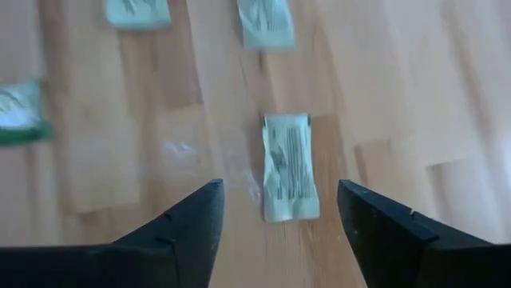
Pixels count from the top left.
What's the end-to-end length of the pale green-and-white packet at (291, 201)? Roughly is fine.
62mm.
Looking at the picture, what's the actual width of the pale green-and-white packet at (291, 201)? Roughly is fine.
28mm.
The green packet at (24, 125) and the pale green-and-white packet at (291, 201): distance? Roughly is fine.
155mm.
